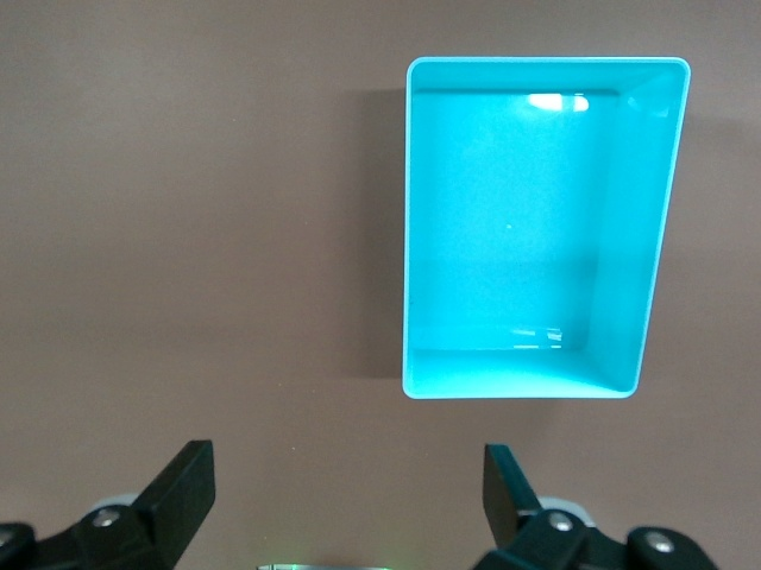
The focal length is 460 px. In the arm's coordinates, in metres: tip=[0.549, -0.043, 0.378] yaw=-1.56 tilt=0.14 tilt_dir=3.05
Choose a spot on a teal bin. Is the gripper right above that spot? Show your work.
Teal bin: pixel (542, 157)
Where the gripper would land: (374, 256)
Gap right in the image ≈ 0.187 m
Gap up in the image ≈ 0.111 m
Image right, in the arm's axes = (cos(yaw), sin(yaw)) = (cos(-1.56), sin(-1.56)) = (0.011, -1.000)
Image up, in the arm's axes = (-sin(yaw), cos(yaw)) = (1.000, 0.011)
Move = gap right × image right + gap up × image up = 0.187 × (0.011, -1.000) + 0.111 × (1.000, 0.011) = (0.113, -0.186) m
Target = tip + move = (0.549, -0.043) + (0.113, -0.186) = (0.662, -0.229) m
Length of the move = √(0.113² + (-0.186)²) = 0.218 m
Lined up (within 0.02 m)? 0.218 ≥ 0.02, so no
